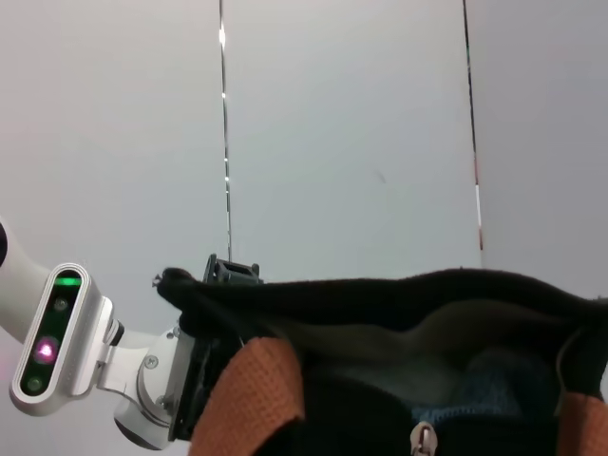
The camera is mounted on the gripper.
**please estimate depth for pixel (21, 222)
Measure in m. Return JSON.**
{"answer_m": 0.72}

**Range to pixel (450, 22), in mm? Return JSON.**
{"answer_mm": 909}

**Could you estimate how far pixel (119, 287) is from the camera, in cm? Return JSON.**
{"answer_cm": 74}

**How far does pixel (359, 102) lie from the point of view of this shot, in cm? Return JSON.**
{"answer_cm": 86}

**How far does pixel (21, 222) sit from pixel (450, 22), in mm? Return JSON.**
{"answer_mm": 685}

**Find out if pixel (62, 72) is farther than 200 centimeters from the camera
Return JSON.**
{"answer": false}

